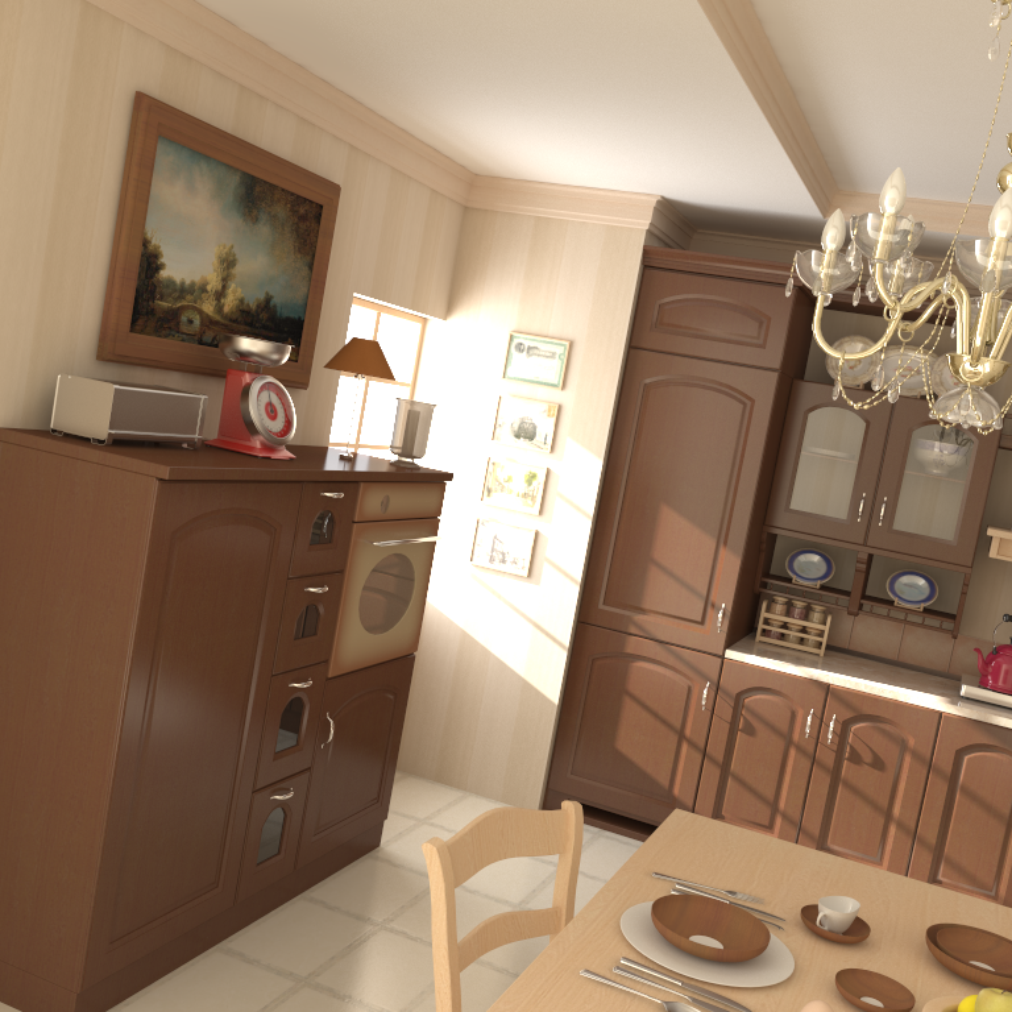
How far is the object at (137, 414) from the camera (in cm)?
296.7
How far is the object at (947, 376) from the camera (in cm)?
456.2
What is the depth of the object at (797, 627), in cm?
482.2
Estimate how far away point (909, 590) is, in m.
4.655
